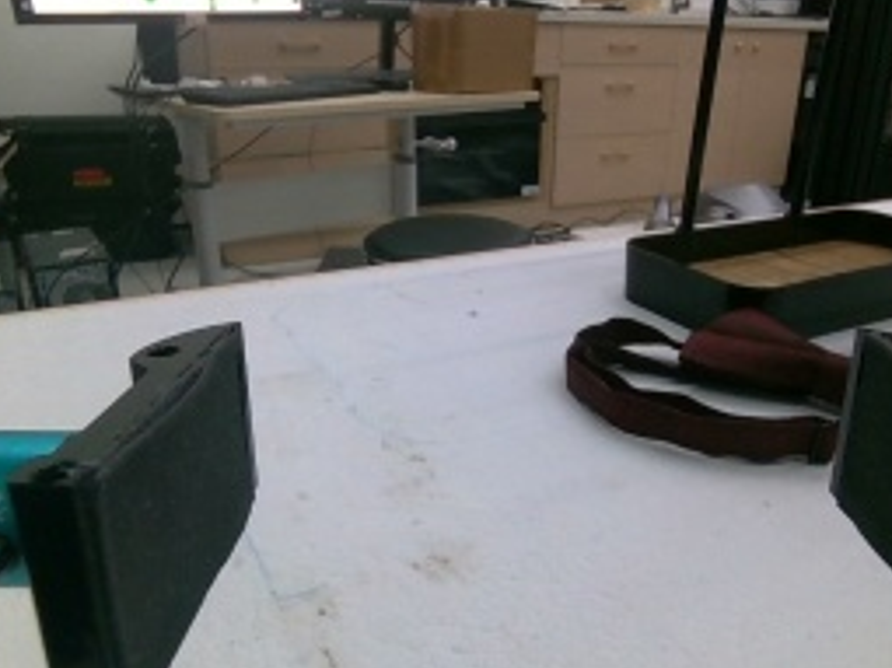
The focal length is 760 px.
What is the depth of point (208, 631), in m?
0.184
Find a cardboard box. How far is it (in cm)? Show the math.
Pixel: (470, 43)
Opposite edges: (414, 50), (533, 50)
Size in pixels = 533 − 414 = 119 px
Actual size ≈ 26.3 cm
Depth = focal length × actual size / size in pixels = 760 × 26.3 / 119 = 168.0 cm
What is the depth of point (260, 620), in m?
0.187
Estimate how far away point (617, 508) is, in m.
0.232
